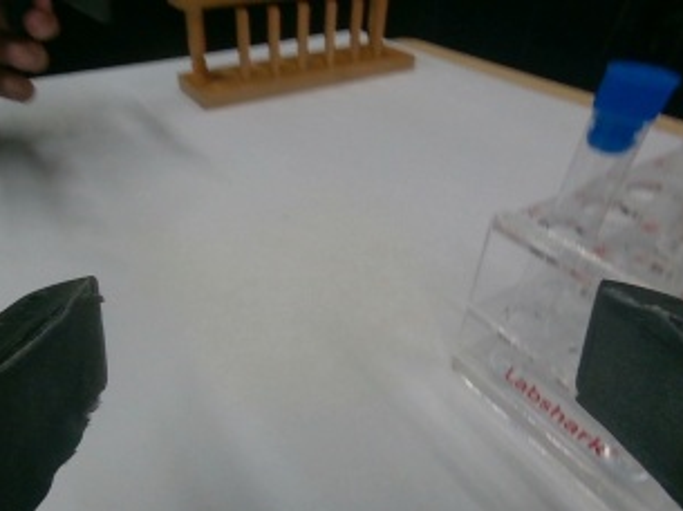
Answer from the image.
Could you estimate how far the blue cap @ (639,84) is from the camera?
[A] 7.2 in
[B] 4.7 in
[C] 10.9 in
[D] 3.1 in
[B]
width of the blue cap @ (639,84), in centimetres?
1.5 cm
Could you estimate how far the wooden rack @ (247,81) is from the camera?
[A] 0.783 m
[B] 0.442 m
[B]
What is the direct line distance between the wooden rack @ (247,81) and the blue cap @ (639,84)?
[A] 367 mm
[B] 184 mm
[A]
